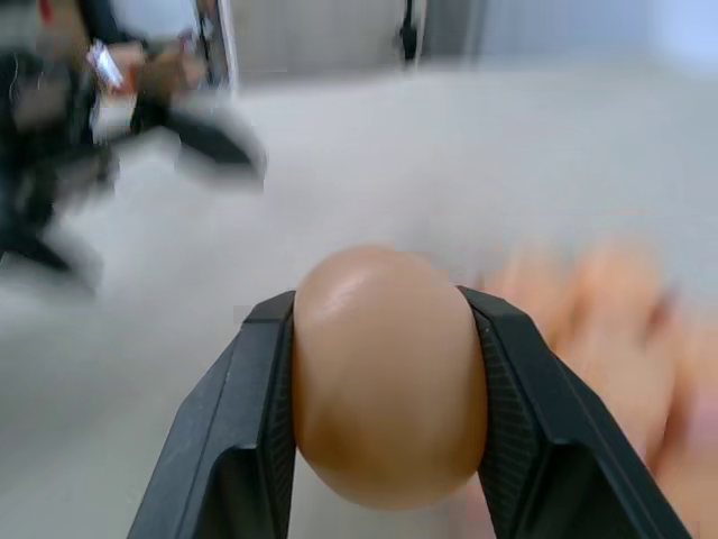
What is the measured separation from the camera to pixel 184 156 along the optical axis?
209mm

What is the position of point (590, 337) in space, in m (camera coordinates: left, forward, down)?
(-0.087, 0.161, 0.025)

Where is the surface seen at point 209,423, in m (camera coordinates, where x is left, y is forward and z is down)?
(0.020, 0.060, 0.021)

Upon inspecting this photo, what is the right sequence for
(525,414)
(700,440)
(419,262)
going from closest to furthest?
(525,414) → (419,262) → (700,440)

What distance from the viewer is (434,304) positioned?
0.076m

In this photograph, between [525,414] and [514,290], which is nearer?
[525,414]

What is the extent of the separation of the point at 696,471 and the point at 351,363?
0.117 meters

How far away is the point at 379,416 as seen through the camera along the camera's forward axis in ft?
0.228

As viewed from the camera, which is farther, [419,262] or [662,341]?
[662,341]

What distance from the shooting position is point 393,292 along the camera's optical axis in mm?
76

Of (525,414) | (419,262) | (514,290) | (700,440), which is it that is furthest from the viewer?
(514,290)

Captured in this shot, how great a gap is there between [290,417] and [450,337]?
0.030 m

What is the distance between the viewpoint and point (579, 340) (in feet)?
0.532

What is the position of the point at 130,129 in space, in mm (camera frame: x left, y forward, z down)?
(105, 207, -66)

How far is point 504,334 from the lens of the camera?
7.4 centimetres

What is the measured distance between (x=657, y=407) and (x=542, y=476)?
101mm

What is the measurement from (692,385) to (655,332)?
0.077ft

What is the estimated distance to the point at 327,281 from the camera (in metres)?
0.081

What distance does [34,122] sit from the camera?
0.553ft

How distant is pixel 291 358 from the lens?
0.251 feet

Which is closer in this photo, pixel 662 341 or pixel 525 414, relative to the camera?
pixel 525 414

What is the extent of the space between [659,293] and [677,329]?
0.82 inches

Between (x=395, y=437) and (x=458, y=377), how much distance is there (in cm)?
1.4
